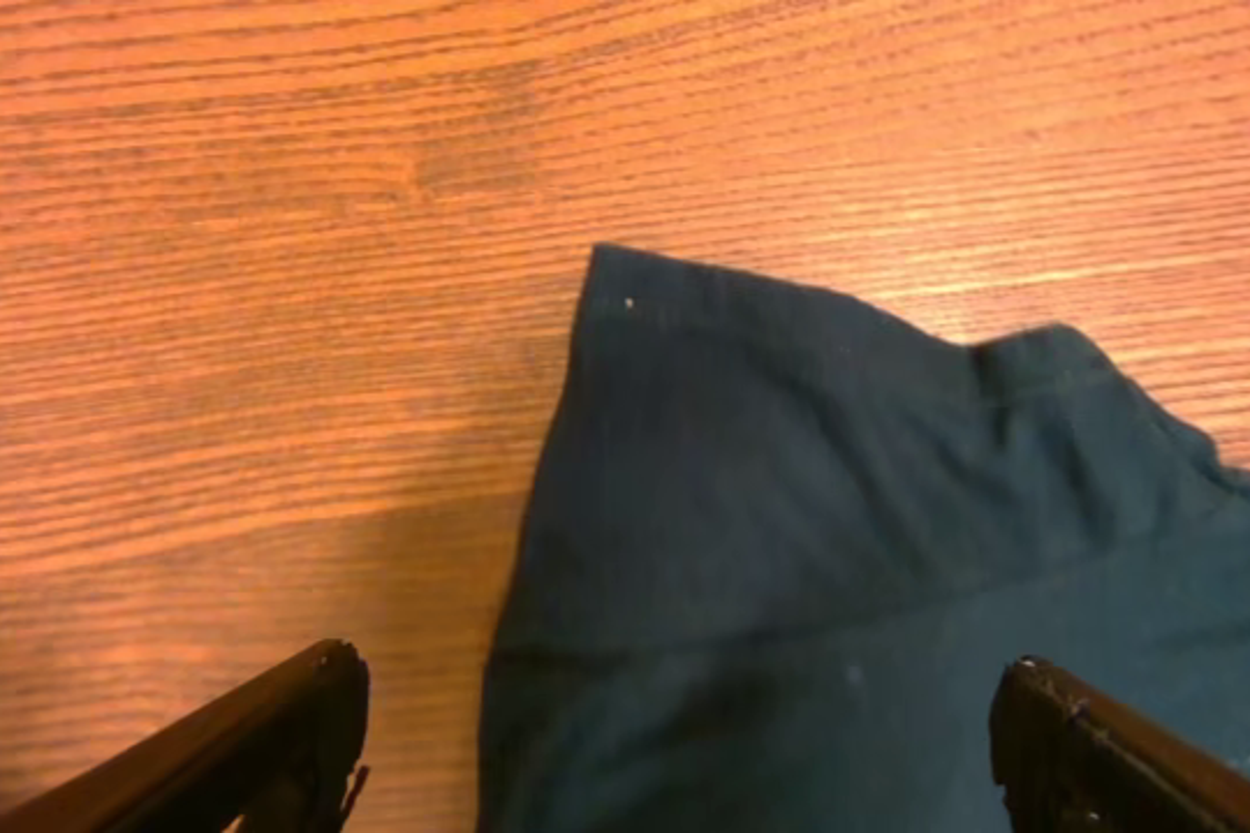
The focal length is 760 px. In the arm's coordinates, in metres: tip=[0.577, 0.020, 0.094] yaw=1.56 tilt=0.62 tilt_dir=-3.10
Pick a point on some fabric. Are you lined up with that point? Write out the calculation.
Fabric: at (859, 507)
Going straight down, the gripper lands at: (696, 613)
Offset right in the image ≈ 0.042 m
Offset up in the image ≈ 0.026 m
Image right, in the arm's axes = (cos(yaw), sin(yaw)) = (cos(1.56), sin(1.56)) = (0.011, 1.000)
Image up, in the arm's axes = (-sin(yaw), cos(yaw)) = (-1.000, 0.011)
Move = offset right × image right + offset up × image up = 0.042 × (0.011, 1.000) + 0.026 × (-1.000, 0.011) = (-0.026, 0.042) m
New position = tip + move = (0.577, 0.020) + (-0.026, 0.042) = (0.551, 0.062) m
Distance to move = √((-0.026)² + 0.042²) = 0.049 m
Lined up (within 0.02 m)? 0.049 ≥ 0.02, so no
